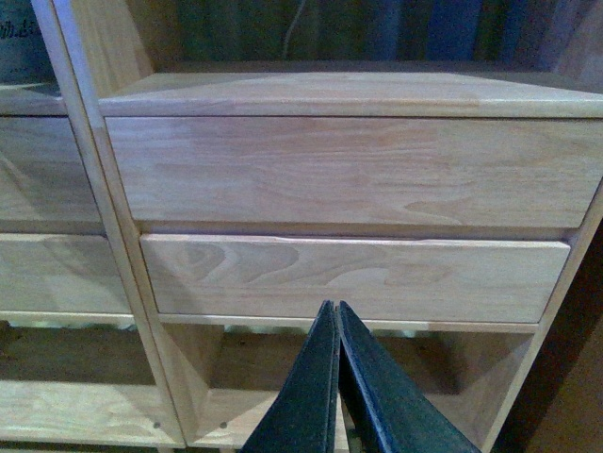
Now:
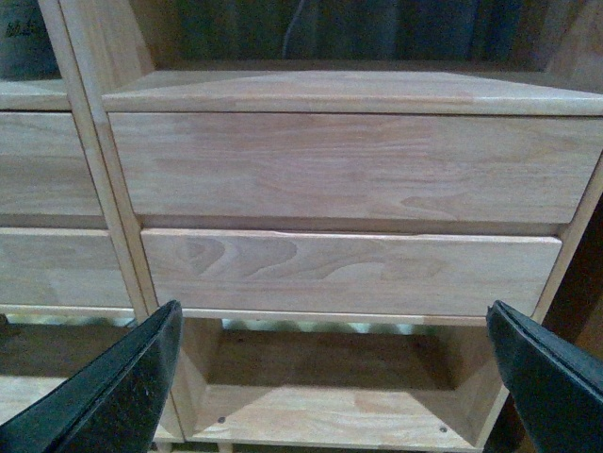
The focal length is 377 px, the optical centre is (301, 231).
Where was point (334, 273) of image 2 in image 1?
[336, 278]
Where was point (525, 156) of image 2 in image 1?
[532, 159]
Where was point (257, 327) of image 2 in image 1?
[260, 331]
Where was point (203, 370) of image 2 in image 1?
[205, 374]
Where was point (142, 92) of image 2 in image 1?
[140, 96]
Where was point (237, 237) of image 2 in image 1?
[238, 243]
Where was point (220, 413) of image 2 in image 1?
[222, 418]
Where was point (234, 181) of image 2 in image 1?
[234, 186]
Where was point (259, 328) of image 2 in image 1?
[262, 332]
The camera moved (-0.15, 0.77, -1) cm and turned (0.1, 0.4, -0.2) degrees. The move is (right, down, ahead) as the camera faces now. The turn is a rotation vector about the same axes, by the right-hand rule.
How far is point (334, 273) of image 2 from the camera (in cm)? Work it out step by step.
Same point in image 1: (336, 278)
Lens distortion: small
With the camera's turn undone = (336, 278) rotated by (-0.1, -0.4, 0.2) degrees = (333, 279)
Parallax in y = 279 - 273 = 6 px, too small to triangulate
Depth: about 53.3 cm
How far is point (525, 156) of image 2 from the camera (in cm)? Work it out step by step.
Same point in image 1: (532, 159)
Lens distortion: small
With the camera's turn undone = (532, 159) rotated by (-0.1, -0.4, 0.2) degrees = (529, 161)
Parallax in y = 161 - 156 = 5 px, too small to triangulate
Depth: about 42.7 cm
